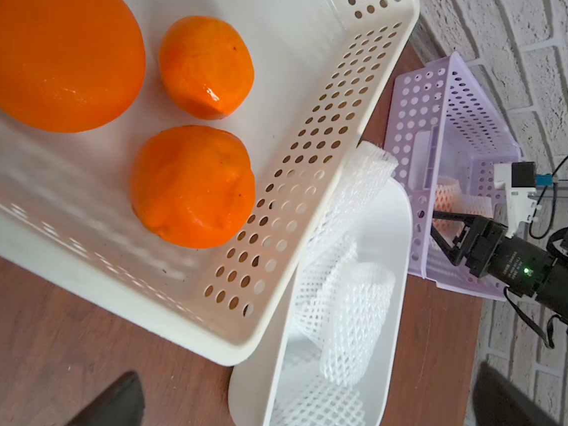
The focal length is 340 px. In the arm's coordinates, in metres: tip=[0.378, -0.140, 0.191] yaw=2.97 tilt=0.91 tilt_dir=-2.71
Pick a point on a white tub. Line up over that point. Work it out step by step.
White tub: pixel (249, 402)
Spot straight below the gripper: (165, 301)
Gap right in the picture ≈ 0.077 m
Gap up in the picture ≈ -0.095 m
Picture right, in the arm's axes = (cos(yaw), sin(yaw)) = (cos(2.97), sin(2.97)) = (-0.985, 0.171)
Picture up, in the arm's axes = (-sin(yaw), cos(yaw)) = (-0.171, -0.985)
Move = gap right × picture right + gap up × picture up = 0.077 × (-0.985, 0.171) + (-0.095) × (-0.171, -0.985) = (-0.060, 0.107) m
Target = tip + move = (0.378, -0.140) + (-0.060, 0.107) = (0.318, -0.033) m
Distance to move = √((-0.060)² + 0.107²) = 0.123 m
Lined up already (within 0.02 m)? 0.123 ≥ 0.02, so no
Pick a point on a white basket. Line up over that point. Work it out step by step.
White basket: pixel (336, 87)
Spot straight below the gripper: (165, 301)
Gap right in the picture ≈ 0.174 m
Gap up in the picture ≈ 0.137 m
Picture right, in the arm's axes = (cos(yaw), sin(yaw)) = (cos(2.97), sin(2.97)) = (-0.985, 0.171)
Picture up, in the arm's axes = (-sin(yaw), cos(yaw)) = (-0.171, -0.985)
Move = gap right × picture right + gap up × picture up = 0.174 × (-0.985, 0.171) + 0.137 × (-0.171, -0.985) = (-0.195, -0.105) m
Target = tip + move = (0.378, -0.140) + (-0.195, -0.105) = (0.183, -0.245) m
Distance to move = √((-0.195)² + (-0.105)²) = 0.221 m
Lined up already (within 0.02 m)? 0.221 ≥ 0.02, so no
